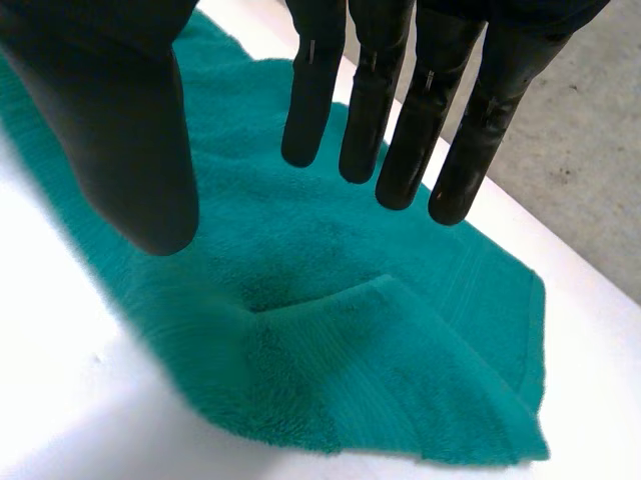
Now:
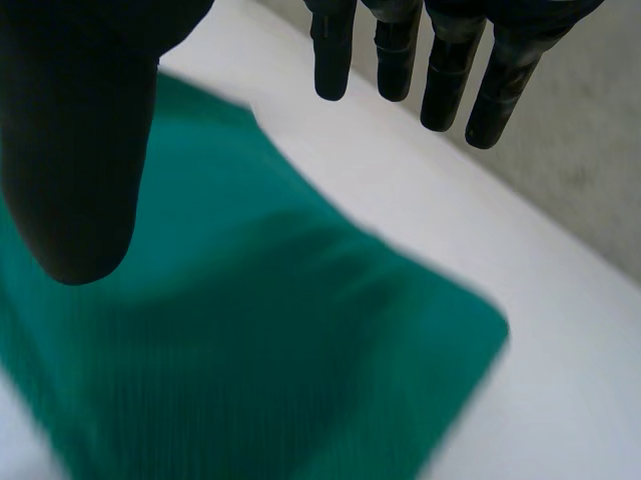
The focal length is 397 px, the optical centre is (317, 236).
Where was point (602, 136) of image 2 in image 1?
[587, 135]
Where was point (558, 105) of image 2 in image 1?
[545, 102]
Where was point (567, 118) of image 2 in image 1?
[553, 116]
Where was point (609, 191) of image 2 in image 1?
[591, 190]
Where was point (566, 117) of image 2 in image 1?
[552, 115]
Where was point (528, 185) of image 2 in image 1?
[513, 182]
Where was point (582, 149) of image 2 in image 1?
[567, 148]
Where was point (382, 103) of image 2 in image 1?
hidden
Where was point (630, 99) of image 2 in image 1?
[615, 99]
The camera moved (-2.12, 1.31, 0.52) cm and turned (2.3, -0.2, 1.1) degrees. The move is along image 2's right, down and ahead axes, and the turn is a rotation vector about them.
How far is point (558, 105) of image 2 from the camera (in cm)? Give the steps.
In image 1: (545, 102)
Lens distortion: small
Corrected for the turn = (545, 102) rotated by (-2.3, 0.2, -1.1) degrees = (541, 115)
Disparity in x = 541 - 558 = -17 px
Pixels from centre = 541 - 317 = 224 px
Depth = (focal length × move right - pixels from centre × move ahead) / disparity = (397 × (-2.12) - 224 × 0.52) / (-17) = (-841.64 - 116.48) / (-17) = -958.12 / (-17) = 56.4 cm
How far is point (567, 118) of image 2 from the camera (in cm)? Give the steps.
In image 1: (553, 116)
Lens distortion: small
Corrected for the turn = (553, 116) rotated by (-2.3, 0.2, -1.1) degrees = (550, 129)
Disparity in x = 550 - 567 = -17 px
Pixels from centre = 550 - 317 = 233 px
Depth = (focal length × move right - pixels from centre × move ahead) / disparity = (397 × (-2.12) - 233 × 0.52) / (-17) = (-841.64 - 121.16) / (-17) = -962.8 / (-17) = 56.6 cm
